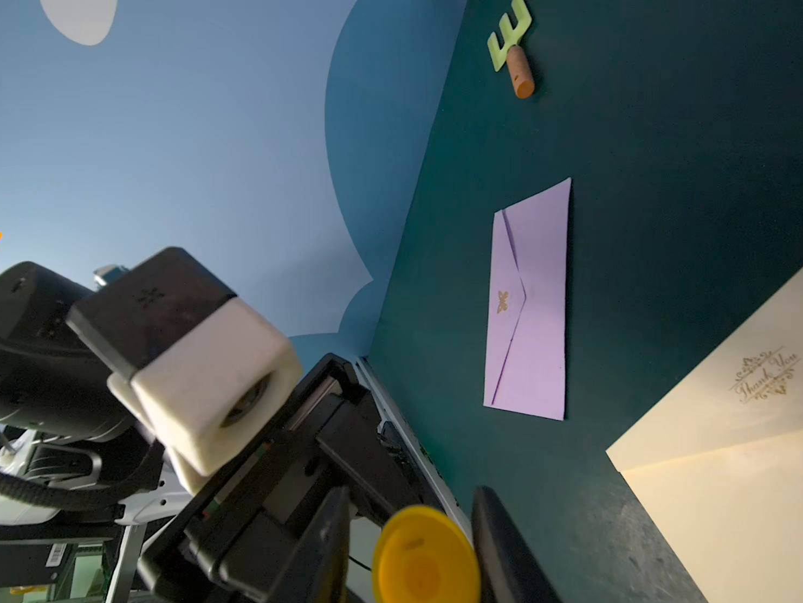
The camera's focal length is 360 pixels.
Is the purple envelope at (525, 378) positioned less than 13 cm from the arm's fingertips? Yes or no?
No
Determine whether the cream envelope at (767, 464) is within 50 cm of the end-effector fingertips. Yes or no?
Yes
Tell me how the hand must move, in its own frame, to be at the yellow cap.
Right: 0.1 cm, down: 0.3 cm and back: 1.0 cm
